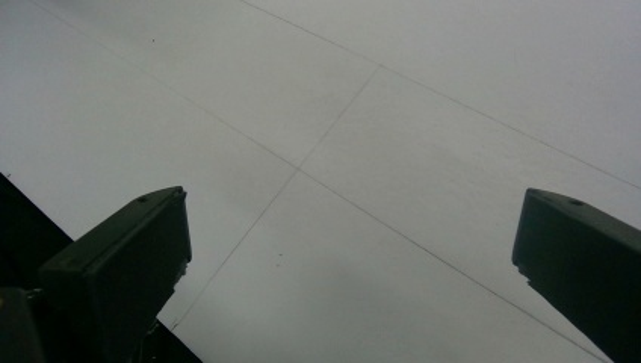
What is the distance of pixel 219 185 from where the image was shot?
0.648 feet

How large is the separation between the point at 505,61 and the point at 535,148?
6.5cm

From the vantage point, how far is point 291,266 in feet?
0.578

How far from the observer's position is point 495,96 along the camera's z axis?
206 mm

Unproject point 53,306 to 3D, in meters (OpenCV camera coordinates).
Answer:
(-0.046, 0.022, 0.057)

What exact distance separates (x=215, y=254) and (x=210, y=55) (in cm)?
14.5

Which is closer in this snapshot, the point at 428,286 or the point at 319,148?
the point at 428,286

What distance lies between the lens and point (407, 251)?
0.174 m

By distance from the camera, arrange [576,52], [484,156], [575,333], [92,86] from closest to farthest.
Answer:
[575,333], [484,156], [576,52], [92,86]

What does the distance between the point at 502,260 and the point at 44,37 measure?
36.0 cm

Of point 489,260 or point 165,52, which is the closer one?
point 489,260

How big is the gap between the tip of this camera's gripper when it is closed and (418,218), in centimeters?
8.3

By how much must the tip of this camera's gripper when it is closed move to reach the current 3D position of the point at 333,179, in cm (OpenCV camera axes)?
(-0.1, -0.8, 8.1)

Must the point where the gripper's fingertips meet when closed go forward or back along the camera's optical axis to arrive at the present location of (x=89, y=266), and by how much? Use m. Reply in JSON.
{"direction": "back", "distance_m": 0.056}

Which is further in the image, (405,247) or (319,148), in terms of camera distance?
(319,148)

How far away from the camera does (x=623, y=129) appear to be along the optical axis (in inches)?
7.50

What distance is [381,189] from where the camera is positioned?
189 mm

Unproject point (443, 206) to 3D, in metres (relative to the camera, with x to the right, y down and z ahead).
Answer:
(0.069, 0.014, 0.182)

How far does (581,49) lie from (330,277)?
0.720 feet

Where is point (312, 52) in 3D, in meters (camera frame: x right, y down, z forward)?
(-0.005, -0.091, 0.231)

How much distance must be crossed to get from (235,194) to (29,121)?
0.163 meters

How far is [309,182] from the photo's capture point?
0.194m

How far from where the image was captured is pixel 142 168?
0.206m

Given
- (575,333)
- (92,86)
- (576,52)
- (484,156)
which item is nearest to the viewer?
(575,333)

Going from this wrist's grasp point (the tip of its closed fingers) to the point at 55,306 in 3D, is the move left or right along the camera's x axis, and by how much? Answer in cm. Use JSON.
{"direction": "left", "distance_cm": 5.5}

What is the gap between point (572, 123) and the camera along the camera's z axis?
0.195m

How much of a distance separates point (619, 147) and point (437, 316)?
0.144 meters
